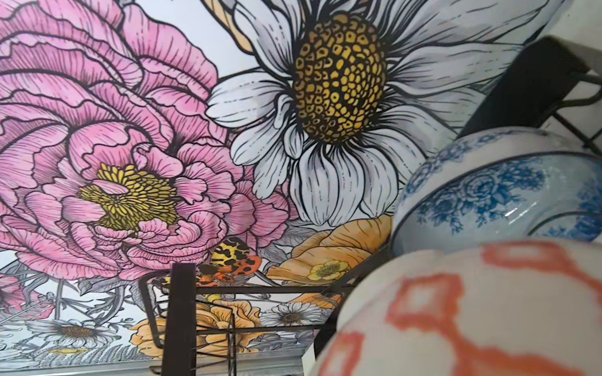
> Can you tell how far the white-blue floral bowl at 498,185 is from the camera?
22.1 centimeters
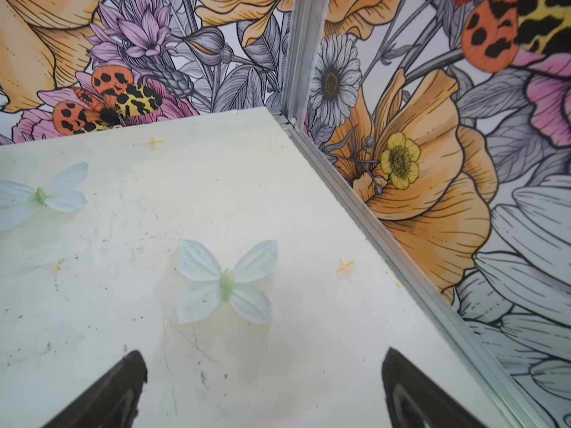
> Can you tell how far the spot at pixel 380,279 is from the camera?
25.5 centimeters
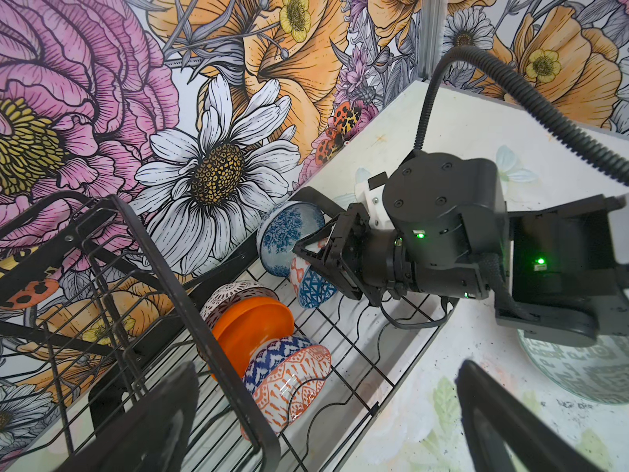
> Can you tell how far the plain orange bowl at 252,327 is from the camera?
34.1 centimeters
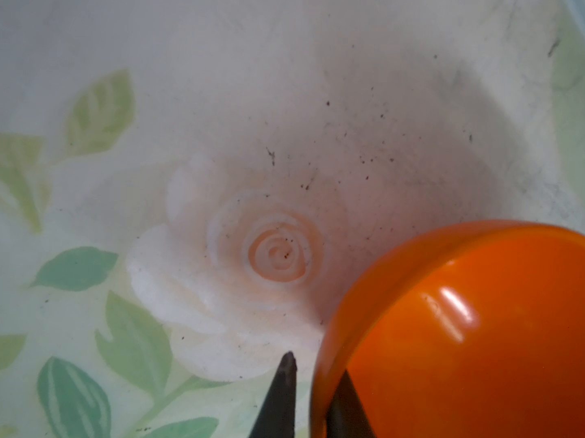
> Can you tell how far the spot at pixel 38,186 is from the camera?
10.0 centimeters
